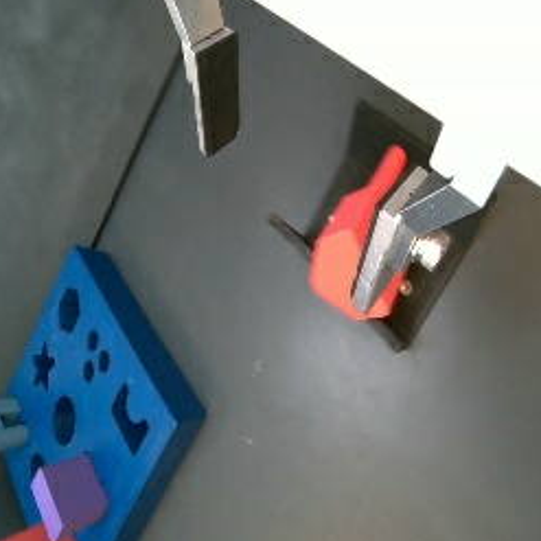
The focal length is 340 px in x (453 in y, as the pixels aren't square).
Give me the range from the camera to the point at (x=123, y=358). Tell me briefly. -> Somewhere near 35.9 cm.
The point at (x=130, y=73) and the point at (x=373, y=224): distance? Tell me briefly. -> Roughly 41.0 cm.
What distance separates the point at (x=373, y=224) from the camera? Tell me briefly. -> Roughly 11.2 cm.
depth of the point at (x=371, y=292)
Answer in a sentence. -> The camera is 12.3 cm from the point at (x=371, y=292).
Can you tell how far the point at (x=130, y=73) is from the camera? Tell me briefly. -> About 42.1 cm.
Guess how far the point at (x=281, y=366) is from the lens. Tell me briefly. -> Somewhere near 33.3 cm.
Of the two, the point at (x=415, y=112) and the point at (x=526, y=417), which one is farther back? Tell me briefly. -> The point at (x=415, y=112).
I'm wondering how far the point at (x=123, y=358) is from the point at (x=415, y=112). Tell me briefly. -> 33.7 cm or so.
